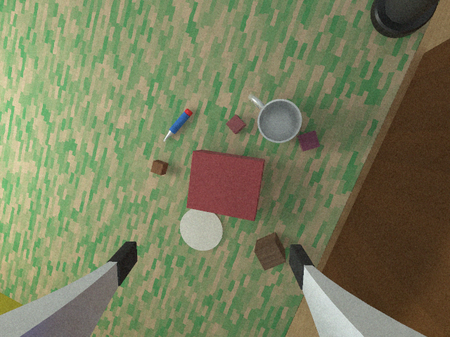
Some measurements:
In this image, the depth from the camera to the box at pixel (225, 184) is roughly 17 in.
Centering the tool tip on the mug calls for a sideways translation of 4 in right.
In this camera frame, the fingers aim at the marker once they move up.
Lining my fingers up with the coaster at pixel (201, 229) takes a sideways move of 2 in left.
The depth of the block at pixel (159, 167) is 20 in.
